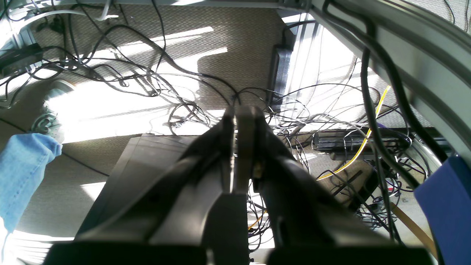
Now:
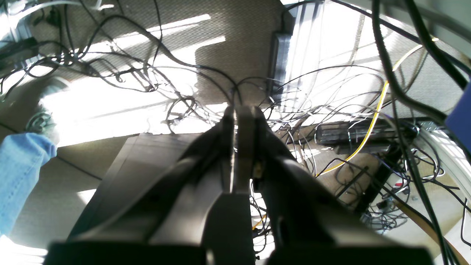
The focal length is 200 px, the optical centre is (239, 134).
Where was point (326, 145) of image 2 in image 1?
[322, 151]
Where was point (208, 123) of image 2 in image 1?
[209, 126]
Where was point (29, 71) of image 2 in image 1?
[34, 74]
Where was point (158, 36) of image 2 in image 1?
[161, 45]
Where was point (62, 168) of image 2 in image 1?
[65, 162]
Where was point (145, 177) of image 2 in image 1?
[147, 180]
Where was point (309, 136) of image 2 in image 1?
[306, 142]
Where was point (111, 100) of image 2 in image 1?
[114, 103]
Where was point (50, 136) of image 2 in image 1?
[55, 136]
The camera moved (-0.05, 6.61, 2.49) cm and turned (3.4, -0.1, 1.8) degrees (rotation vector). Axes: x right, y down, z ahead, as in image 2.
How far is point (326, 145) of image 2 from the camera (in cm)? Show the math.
Same point in image 1: (322, 151)
Lens distortion: small
With the camera's turn undone = (322, 151) rotated by (-3.4, 0.1, -1.8) degrees = (324, 160)
Disparity in y = 160 − 145 = 15 px
Pixels from centre = 160 − 134 = 26 px
Depth = (focal length × move down − pixels from centre × move ahead) / disparity = (200 × 6.61 − 26 × 2.49) / 15 = (1322 − 64.74) / 15 = 1257.26 / 15 = 83.8 cm
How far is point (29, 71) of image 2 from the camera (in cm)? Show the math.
Same point in image 1: (34, 74)
Lens distortion: too large to triangulate
Estimated depth ≈ 66.4 cm
